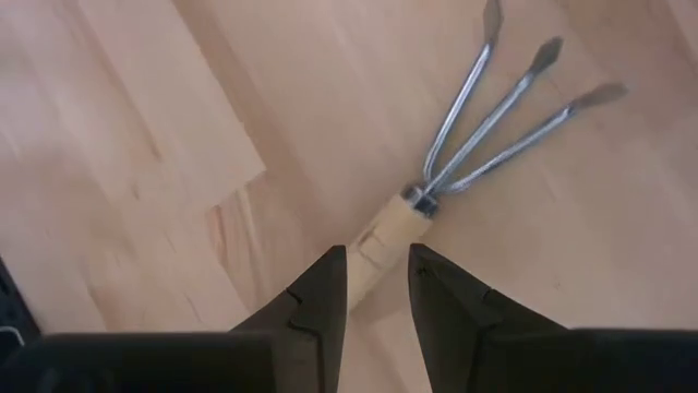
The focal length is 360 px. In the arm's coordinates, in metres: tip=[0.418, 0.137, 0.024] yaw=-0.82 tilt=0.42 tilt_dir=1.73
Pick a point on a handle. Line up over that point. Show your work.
Handle: pixel (375, 246)
Going straight down, the gripper lands at: (391, 246)
Offset right in the image ≈ -0.006 m
Offset up in the image ≈ 0.000 m
Image right, in the arm's axes = (cos(yaw), sin(yaw)) = (cos(-0.82), sin(-0.82)) = (0.682, -0.731)
Image up, in the arm's axes = (-sin(yaw), cos(yaw)) = (0.731, 0.682)
Move = offset right × image right + offset up × image up = -0.006 × (0.682, -0.731) + 0.000 × (0.731, 0.682) = (-0.004, 0.004) m
New position = tip + move = (0.418, 0.137) + (-0.004, 0.004) = (0.414, 0.141) m
Distance to move = √((-0.004)² + 0.004²) = 0.006 m
Already lined up (within 0.02 m)? 0.006 < 0.02, so yes
